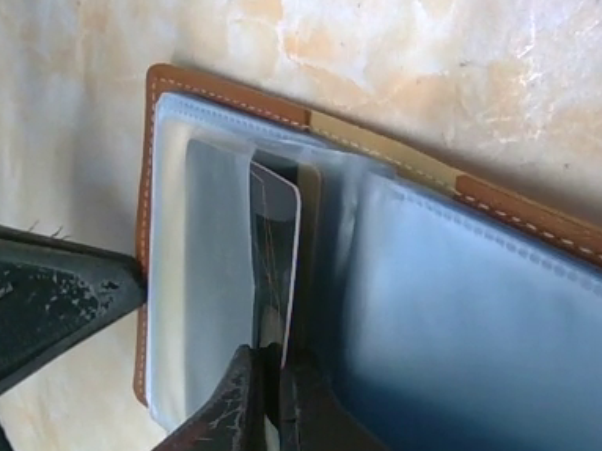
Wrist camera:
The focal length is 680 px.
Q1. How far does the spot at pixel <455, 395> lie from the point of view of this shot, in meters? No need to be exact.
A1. Around 0.11 meters

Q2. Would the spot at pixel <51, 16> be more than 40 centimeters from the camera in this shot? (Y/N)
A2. N

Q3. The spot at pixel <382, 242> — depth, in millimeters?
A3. Around 124 millimeters

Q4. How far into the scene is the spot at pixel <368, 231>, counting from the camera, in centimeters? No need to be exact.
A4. Around 13 centimeters

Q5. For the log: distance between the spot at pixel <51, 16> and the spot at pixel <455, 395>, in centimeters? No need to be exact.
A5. Around 19 centimeters

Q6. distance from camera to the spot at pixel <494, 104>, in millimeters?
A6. Around 115 millimeters

